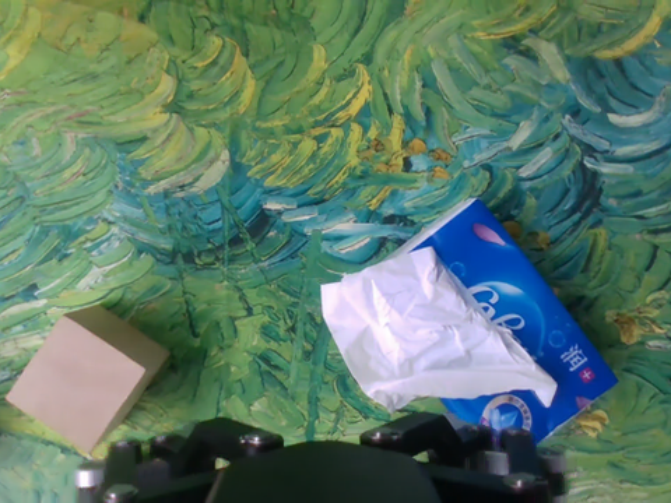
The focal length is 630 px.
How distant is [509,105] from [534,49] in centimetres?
4.2

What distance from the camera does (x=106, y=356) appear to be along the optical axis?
36.8cm

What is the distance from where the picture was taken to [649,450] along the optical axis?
1.431 ft

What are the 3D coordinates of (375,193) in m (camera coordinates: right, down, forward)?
(0.027, -0.040, 0.431)

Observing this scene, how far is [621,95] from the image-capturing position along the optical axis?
1.422 feet

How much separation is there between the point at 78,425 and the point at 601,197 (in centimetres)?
36.4

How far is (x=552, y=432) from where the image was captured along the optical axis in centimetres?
39.6

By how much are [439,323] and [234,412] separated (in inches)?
6.19

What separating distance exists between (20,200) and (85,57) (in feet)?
0.347

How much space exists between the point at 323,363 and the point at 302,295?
49mm

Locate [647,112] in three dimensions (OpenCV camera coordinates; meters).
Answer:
(0.213, -0.095, 0.434)

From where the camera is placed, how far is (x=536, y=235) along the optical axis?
432mm

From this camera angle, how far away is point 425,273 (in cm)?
37.9

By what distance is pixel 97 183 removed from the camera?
42.7cm

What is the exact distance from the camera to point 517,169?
1.416 feet

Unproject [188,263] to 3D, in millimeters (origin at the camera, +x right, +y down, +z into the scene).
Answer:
(-100, 8, 429)

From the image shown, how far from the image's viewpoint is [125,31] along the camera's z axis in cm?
42.7

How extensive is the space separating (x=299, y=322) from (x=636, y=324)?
0.230 m
